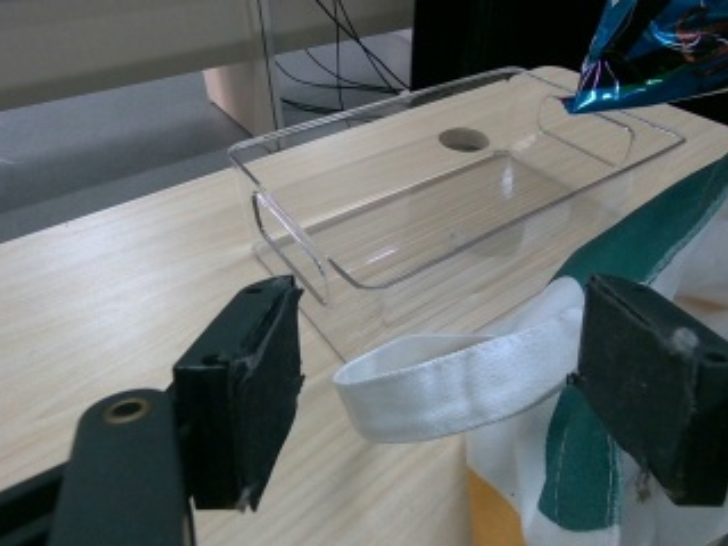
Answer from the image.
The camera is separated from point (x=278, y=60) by 2.17 meters.
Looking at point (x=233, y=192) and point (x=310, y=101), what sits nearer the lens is point (x=233, y=192).
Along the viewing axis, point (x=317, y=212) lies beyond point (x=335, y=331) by 0.12 meters.
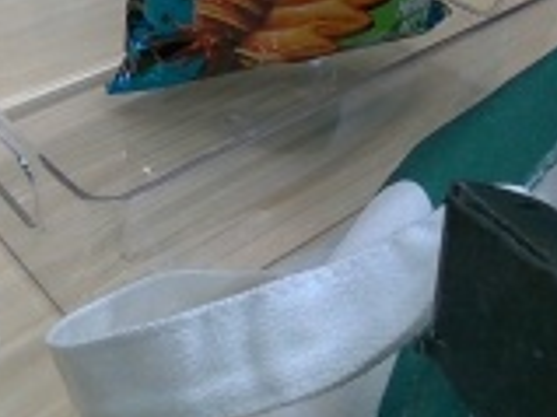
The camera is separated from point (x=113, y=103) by 0.36 meters.
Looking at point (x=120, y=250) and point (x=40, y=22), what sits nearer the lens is point (x=120, y=250).
